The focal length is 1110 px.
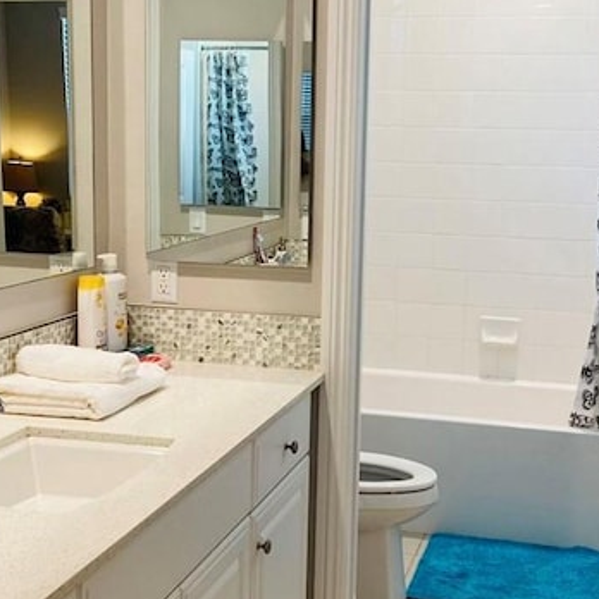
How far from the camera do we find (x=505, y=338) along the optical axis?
15.1 ft

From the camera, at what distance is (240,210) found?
2.81 meters

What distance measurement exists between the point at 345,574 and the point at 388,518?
49 cm

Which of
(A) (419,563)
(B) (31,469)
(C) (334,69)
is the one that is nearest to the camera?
(B) (31,469)

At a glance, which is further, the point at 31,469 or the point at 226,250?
the point at 226,250

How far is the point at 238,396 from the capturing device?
2.48 m

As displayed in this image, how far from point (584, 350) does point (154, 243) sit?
7.58 ft

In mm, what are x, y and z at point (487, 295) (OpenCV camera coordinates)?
(792, -18, 4625)

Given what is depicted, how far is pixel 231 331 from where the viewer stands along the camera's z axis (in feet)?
9.30

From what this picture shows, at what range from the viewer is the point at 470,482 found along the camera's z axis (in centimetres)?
412

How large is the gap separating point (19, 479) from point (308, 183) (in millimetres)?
1032

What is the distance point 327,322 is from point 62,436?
2.65ft

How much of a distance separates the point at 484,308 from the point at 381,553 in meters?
1.57

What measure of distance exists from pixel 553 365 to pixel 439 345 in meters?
0.48

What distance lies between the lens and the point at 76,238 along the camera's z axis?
2712 mm

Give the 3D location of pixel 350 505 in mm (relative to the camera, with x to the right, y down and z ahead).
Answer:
(131, 528, 2839)

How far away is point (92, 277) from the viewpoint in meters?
2.73

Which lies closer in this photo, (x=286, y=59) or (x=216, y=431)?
(x=216, y=431)

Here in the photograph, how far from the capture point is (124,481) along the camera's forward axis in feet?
6.97

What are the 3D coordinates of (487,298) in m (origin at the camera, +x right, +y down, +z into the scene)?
(0.79, 0.00, 4.62)

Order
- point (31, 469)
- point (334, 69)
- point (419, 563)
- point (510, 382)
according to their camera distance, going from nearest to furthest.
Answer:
1. point (31, 469)
2. point (334, 69)
3. point (419, 563)
4. point (510, 382)

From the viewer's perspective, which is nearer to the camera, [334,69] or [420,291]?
[334,69]

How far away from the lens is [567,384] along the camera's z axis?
456cm
